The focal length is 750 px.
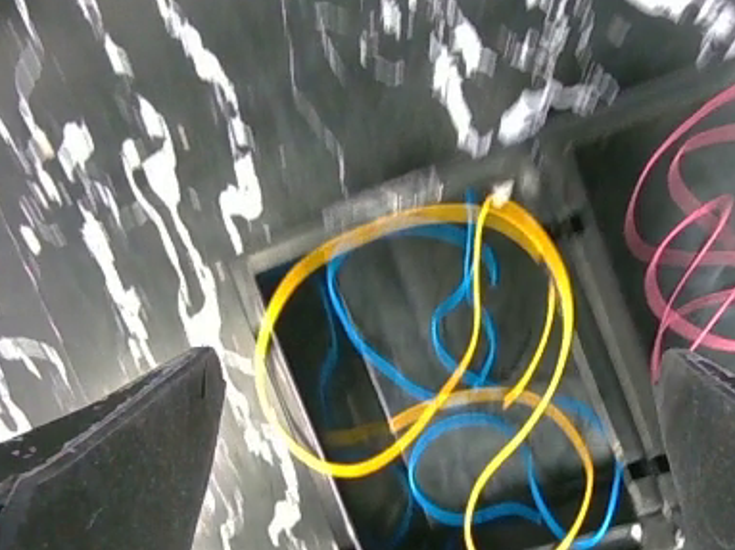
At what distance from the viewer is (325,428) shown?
0.968 feet

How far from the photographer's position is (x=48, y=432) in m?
0.107

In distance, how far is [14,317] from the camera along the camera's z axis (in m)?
0.403

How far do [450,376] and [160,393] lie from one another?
0.235 meters

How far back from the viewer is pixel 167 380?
129 mm

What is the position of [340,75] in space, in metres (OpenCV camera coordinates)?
(-0.012, -0.090, 0.341)

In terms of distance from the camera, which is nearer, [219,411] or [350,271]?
[219,411]

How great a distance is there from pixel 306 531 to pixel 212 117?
0.676 feet

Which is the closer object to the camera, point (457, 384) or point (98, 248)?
point (457, 384)

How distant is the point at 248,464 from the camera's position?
1.248 feet

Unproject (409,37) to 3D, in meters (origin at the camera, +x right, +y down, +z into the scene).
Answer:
(0.019, -0.105, 0.331)

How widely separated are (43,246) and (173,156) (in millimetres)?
85

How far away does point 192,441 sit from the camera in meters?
0.136

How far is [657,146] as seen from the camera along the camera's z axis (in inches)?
12.02

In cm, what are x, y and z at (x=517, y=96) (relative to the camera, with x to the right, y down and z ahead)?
(6.5, -7.8, 32.2)

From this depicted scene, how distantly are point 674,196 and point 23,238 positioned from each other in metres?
0.314

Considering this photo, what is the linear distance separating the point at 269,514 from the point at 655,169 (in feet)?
0.813

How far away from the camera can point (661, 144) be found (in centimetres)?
30.5

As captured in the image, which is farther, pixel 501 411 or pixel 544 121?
pixel 501 411

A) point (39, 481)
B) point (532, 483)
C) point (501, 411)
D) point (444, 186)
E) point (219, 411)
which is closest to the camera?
point (39, 481)

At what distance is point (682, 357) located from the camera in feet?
0.439

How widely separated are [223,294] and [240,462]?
8.5 cm

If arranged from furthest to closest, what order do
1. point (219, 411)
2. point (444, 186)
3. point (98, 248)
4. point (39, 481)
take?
point (98, 248) > point (444, 186) > point (219, 411) > point (39, 481)
